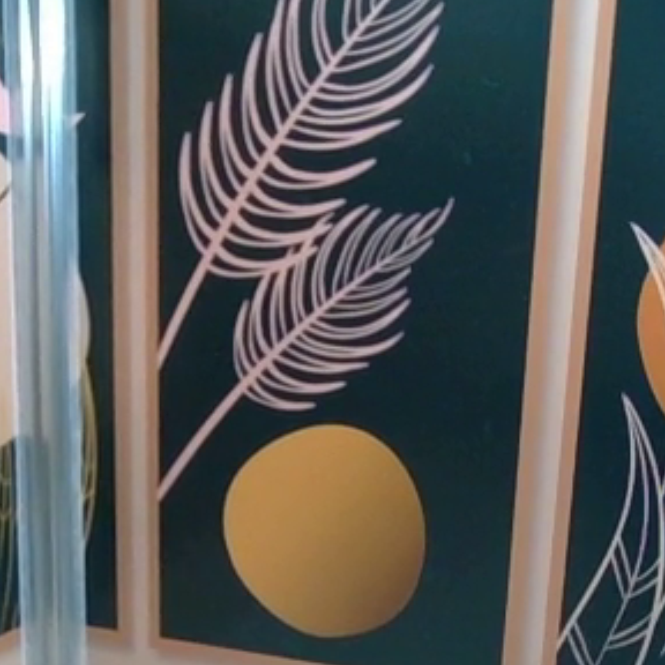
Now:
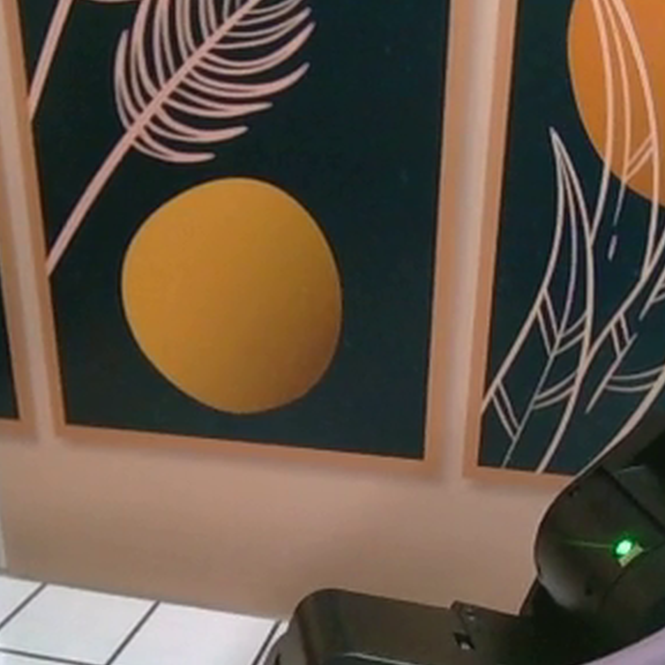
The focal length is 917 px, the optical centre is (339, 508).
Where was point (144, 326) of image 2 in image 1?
[240, 552]
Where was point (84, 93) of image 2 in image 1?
[206, 349]
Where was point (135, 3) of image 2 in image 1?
[257, 279]
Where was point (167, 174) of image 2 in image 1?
[272, 419]
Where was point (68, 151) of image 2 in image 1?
[187, 396]
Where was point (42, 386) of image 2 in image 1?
[142, 601]
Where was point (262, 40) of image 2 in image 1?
[364, 311]
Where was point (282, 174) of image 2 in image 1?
[375, 423]
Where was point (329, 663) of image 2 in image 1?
moved
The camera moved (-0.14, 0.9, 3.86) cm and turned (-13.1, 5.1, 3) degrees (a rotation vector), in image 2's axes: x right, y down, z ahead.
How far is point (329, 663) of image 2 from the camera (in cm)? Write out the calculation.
Same point in image 1: it moved, so can't triangulate
Estimated depth ≈ 24.1 cm
